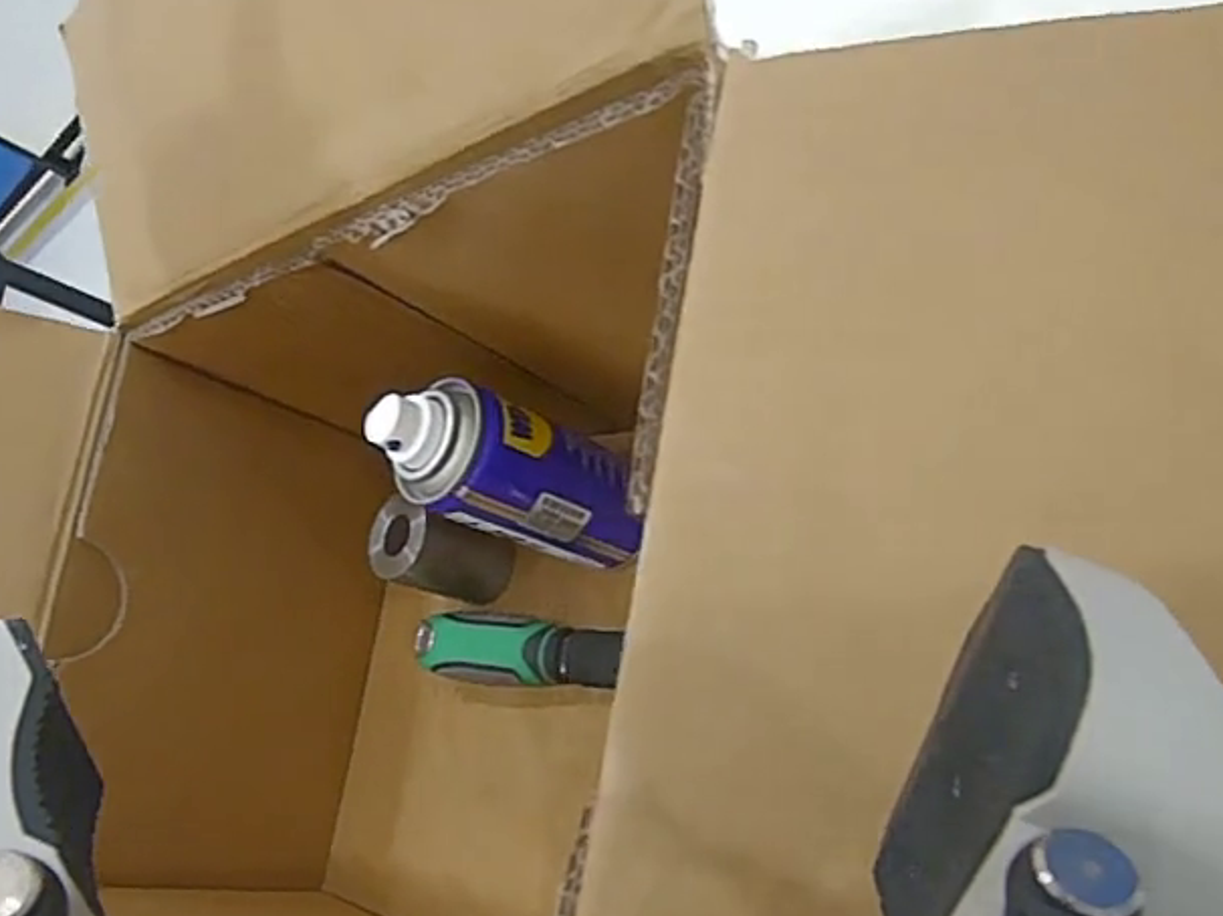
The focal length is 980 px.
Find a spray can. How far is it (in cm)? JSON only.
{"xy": [467, 452], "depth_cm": 31.0}
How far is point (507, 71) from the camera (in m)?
0.218
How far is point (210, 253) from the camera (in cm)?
32.4
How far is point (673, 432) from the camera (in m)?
0.174
